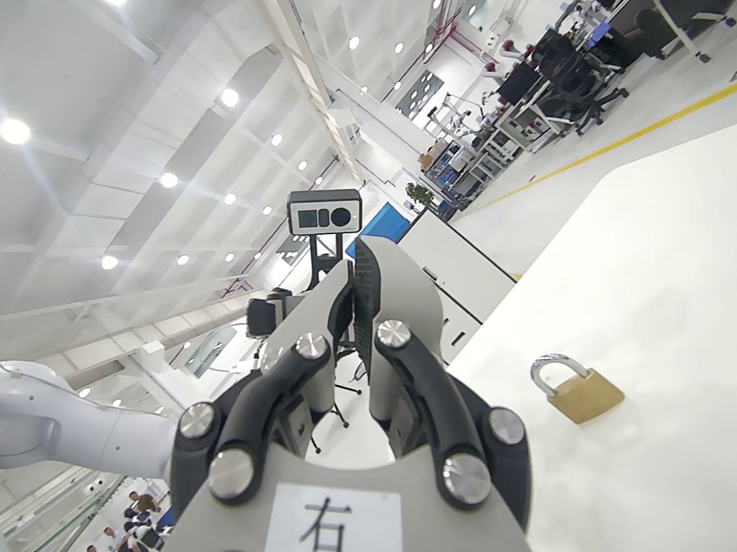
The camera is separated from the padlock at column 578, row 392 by 23.9 centimeters.
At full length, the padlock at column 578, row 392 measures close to 6.1 centimeters.
